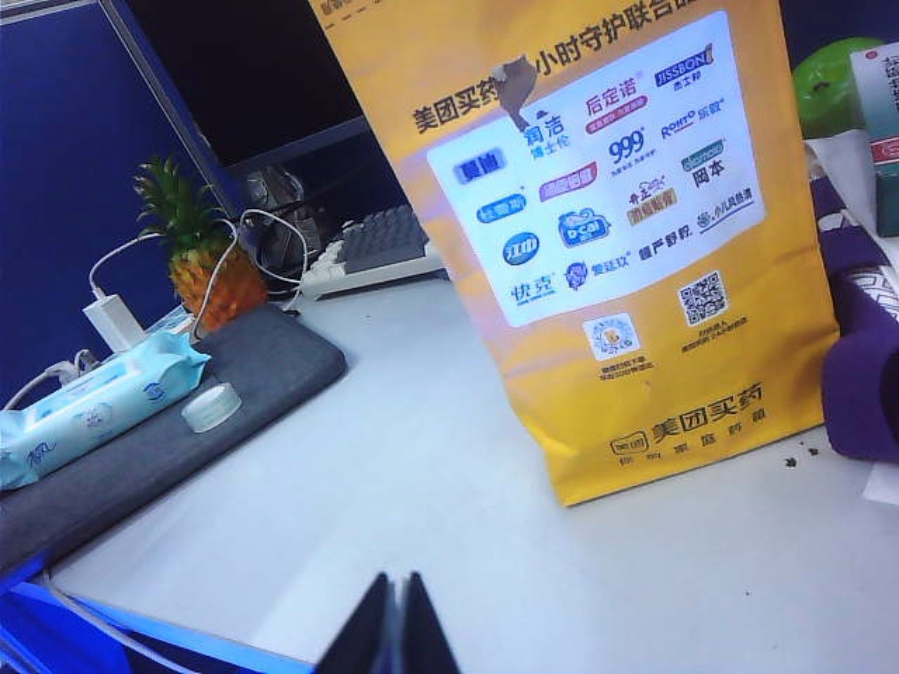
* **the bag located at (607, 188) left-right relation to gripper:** Right.
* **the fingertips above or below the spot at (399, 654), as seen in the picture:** Above.
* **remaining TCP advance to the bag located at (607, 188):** 7 in.
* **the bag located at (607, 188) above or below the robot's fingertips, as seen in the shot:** Above.
